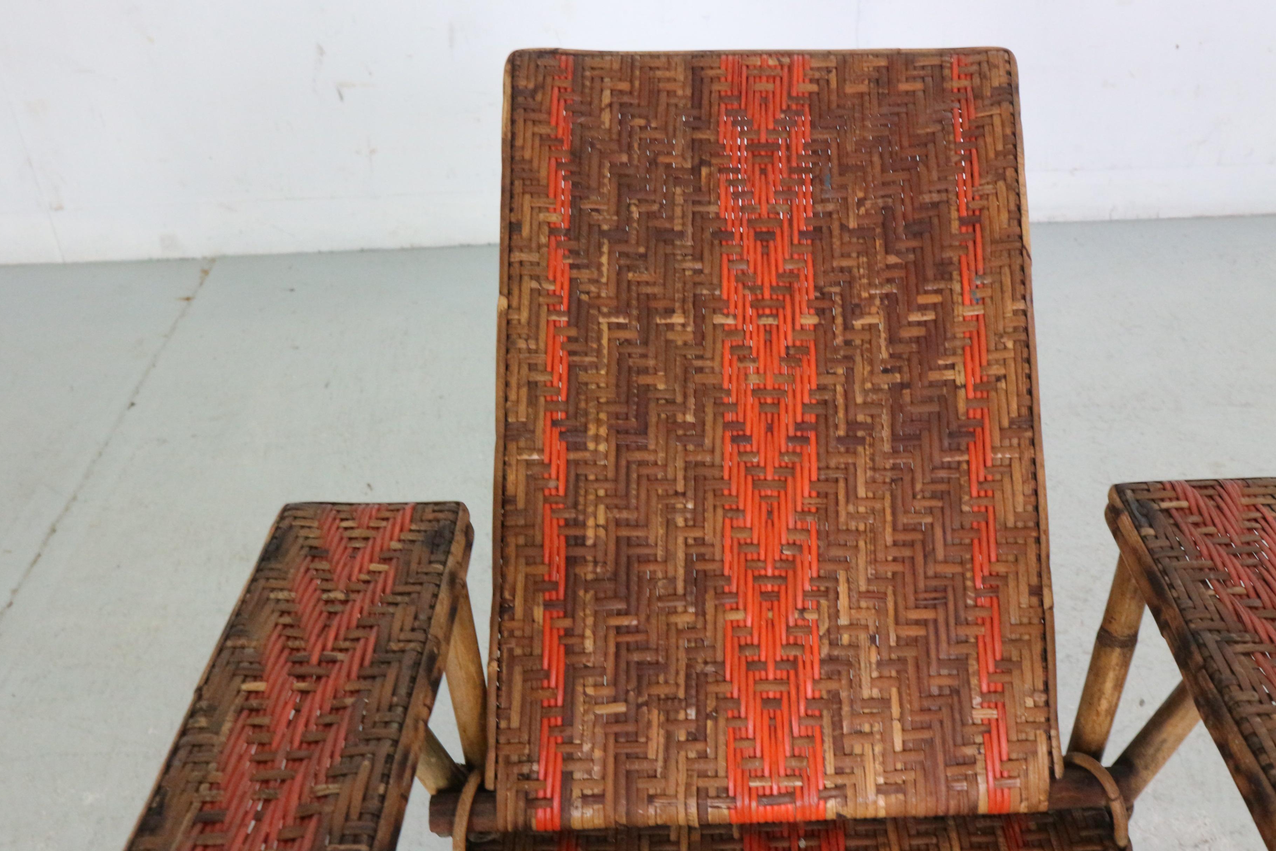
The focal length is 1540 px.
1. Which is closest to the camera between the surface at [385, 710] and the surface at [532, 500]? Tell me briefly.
Closer: the surface at [385, 710]
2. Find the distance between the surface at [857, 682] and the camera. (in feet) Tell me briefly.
About 4 ft.
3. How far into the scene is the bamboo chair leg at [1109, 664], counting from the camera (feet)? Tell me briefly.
About 4 ft from the camera.
